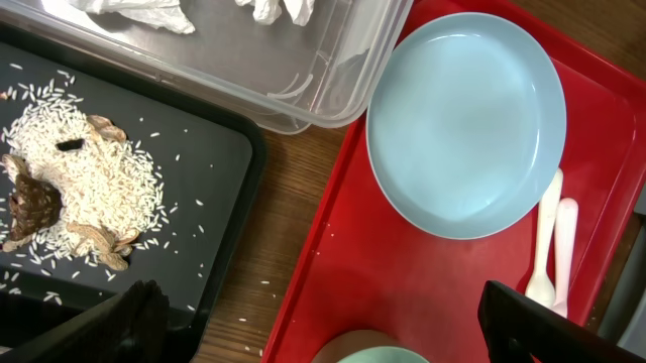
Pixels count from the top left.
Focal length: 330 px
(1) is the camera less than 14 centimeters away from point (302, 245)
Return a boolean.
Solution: false
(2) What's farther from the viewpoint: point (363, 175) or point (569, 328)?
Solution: point (363, 175)
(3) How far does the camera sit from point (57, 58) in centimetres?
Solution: 21.8 centimeters
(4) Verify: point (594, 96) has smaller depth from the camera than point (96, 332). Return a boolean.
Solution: false
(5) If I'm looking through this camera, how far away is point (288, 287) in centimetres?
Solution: 25.8 centimeters
